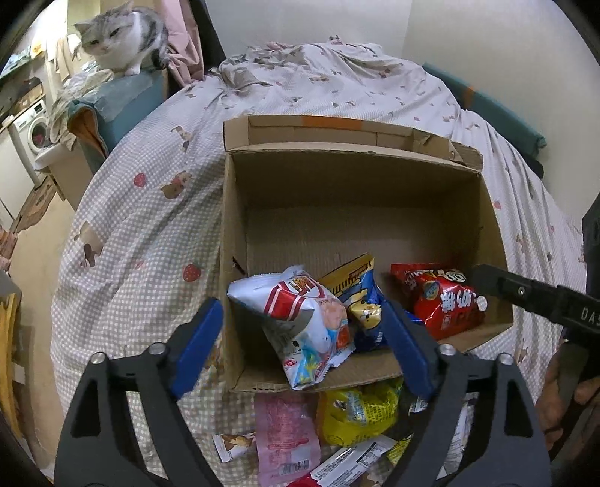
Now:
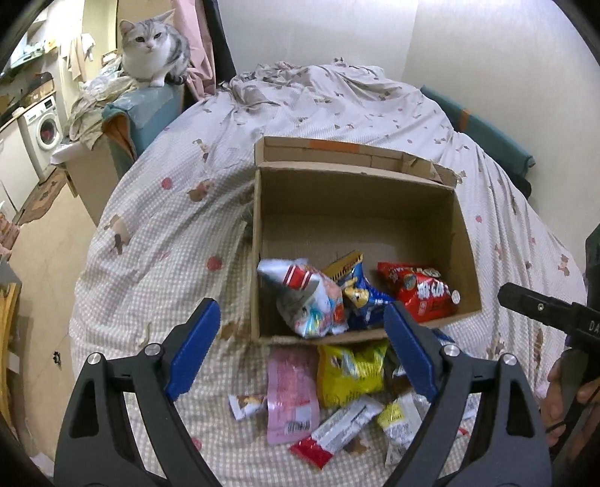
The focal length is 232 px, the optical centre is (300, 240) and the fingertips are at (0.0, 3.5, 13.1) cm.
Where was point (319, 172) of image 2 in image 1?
[313, 152]
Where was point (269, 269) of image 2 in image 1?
[244, 293]
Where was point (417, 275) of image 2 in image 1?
[439, 281]
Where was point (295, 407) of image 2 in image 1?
[290, 449]
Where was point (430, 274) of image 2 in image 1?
[454, 278]
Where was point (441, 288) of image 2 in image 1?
[467, 297]
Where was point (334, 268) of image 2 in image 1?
[337, 276]
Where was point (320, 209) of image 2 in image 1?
[317, 200]
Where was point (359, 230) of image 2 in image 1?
[366, 224]
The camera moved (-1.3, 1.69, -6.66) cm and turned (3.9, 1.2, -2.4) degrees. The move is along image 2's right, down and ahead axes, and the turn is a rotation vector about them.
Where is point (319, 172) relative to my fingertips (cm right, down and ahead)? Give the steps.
Match in image 1: (313, 152)
Lens distortion: small
With the camera's turn undone = (313, 152) rotated by (-3.9, -1.2, 2.4) degrees = (311, 170)
Shift in x = 311 - 319 = -8 px, too small to triangulate
Depth ≈ 25.3 cm
Right of the camera ≈ 2.1 cm
Down from the camera ≈ -7.7 cm
From the fingertips = (right, down, depth) - fingertips = (2.1, -7.7, 25.3) - (0.0, 3.5, 13.1) = (2.1, -11.2, 12.2) cm
Would the fingertips close on that exact spot? no
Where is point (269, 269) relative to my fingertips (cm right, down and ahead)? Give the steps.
Match in image 1: (244, 293)
Lens distortion: small
With the camera's turn undone = (244, 293) rotated by (-3.9, -1.2, 2.4) degrees = (235, 308)
Shift in y = 308 - 269 = 39 px
Pixels from centre = 308 - 240 = 68 px
Depth = (focal length × move down - pixels from centre × move ahead) / shift = (232 × 1.69 - 68 × (-6.66)) / 39 = (392.08 - (-452.88)) / 39 = 844.96 / 39 = 21.7 cm
Right of the camera = (x - centre x) × depth / focal length = (269 - 300) × 21.7 / 232 = -2.9 cm
Down from the camera = (y - centre y) × depth / focal length = (269 - 240) × 21.7 / 232 = 2.7 cm
From the fingertips = (right, down, depth) - fingertips = (-2.9, 2.7, 21.7) - (0.0, 3.5, 13.1) = (-2.9, -0.8, 8.6) cm
Would the fingertips close on that exact spot? no
